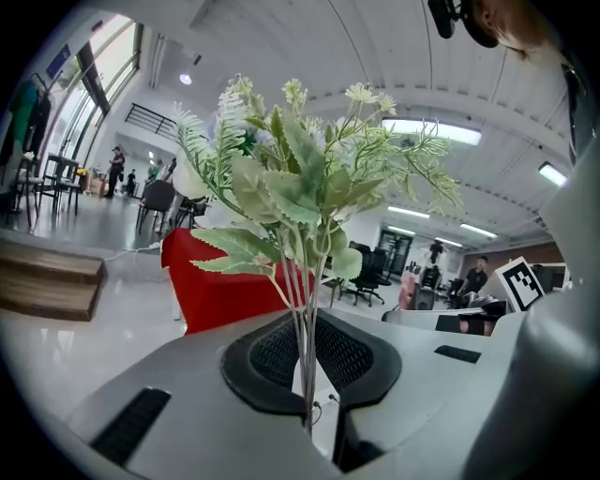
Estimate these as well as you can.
### Check: the surface at (203, 322) nearer than 810mm to camera? Write 1 for yes and 0 for no.
1

### Check: the surface at (228, 302) nearer than 240mm to camera? Write 1 for yes and 0 for no.
0

### Check: the surface at (240, 290) nearer than 300mm to camera? Write 1 for yes and 0 for no.
0

